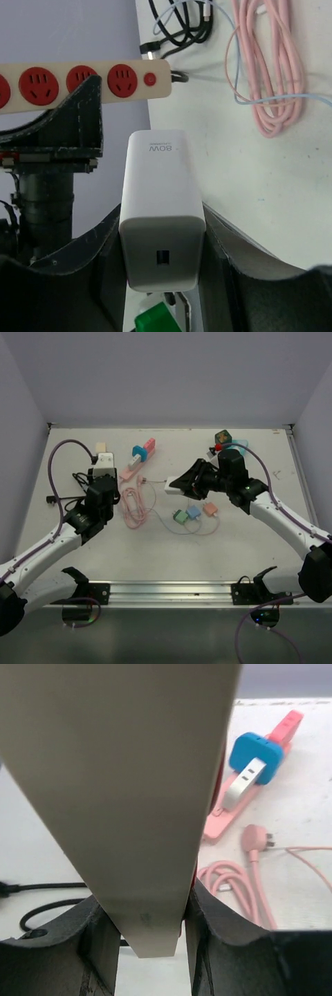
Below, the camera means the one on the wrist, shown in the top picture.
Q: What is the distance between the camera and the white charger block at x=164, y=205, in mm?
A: 103 mm
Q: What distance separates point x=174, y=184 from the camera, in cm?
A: 11.1 cm
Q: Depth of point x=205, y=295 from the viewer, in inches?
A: 4.2 in
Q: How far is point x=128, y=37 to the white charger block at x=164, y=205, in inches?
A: 26.6 in
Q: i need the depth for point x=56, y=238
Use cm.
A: 30.0 cm
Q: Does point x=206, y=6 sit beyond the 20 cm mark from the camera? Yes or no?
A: yes
